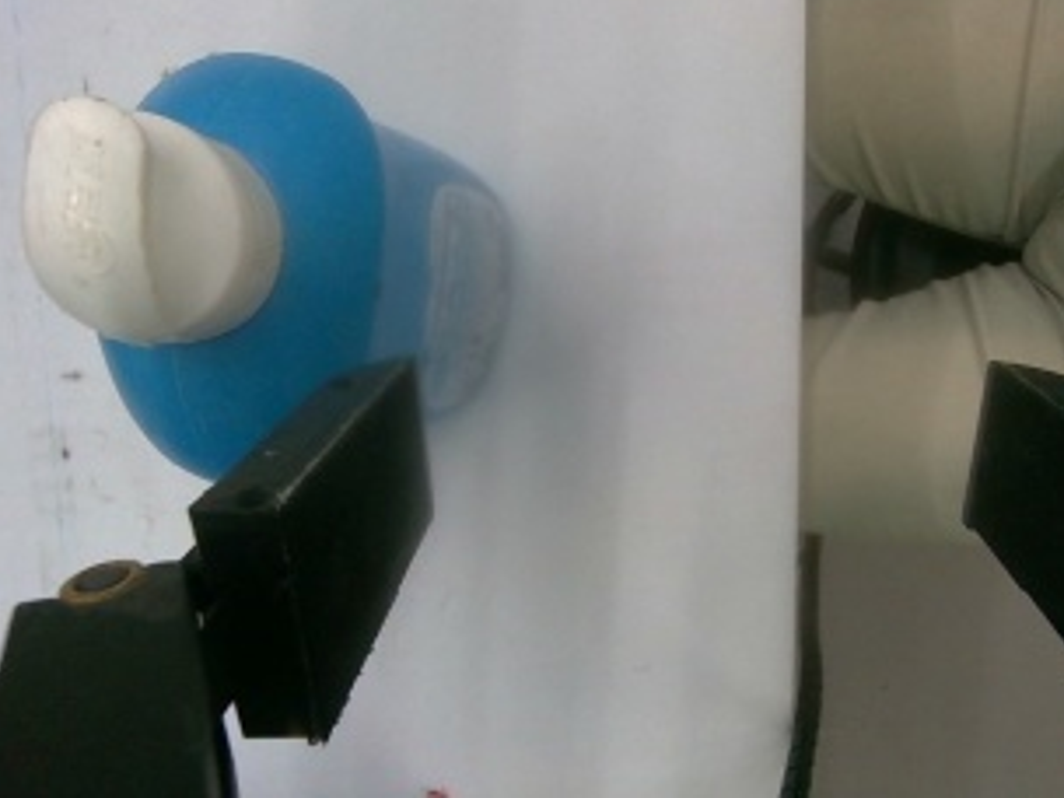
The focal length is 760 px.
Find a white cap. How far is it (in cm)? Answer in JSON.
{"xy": [152, 211], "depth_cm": 10.1}
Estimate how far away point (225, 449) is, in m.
0.12
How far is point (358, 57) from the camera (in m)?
0.29
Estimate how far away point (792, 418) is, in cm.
29.9
